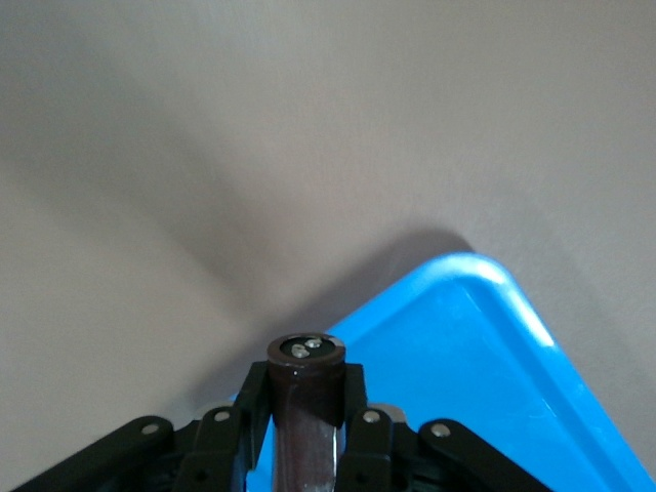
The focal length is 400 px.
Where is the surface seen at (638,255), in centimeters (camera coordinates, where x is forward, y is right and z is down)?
(24.7, 19.3, 0.3)

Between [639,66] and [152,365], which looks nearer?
[639,66]

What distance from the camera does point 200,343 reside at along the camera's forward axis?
0.26 metres

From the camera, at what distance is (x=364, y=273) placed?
25.1 centimetres

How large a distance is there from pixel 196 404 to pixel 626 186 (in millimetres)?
311

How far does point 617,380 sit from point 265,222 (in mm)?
262

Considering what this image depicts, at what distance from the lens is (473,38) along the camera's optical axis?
215 mm

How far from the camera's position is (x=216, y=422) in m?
0.12

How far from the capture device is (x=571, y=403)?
23.6 cm

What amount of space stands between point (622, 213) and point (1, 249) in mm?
385

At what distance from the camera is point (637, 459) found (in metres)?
0.24

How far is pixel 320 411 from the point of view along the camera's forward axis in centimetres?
14.2

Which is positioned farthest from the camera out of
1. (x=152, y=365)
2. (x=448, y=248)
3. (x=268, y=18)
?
(x=152, y=365)

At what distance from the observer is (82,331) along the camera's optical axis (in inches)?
10.28

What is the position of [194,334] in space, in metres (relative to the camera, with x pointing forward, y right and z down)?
(0.262, -0.091, 0.056)

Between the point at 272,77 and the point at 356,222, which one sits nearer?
the point at 272,77

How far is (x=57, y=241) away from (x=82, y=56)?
110mm

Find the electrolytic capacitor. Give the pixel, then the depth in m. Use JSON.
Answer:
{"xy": [304, 396], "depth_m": 0.139}
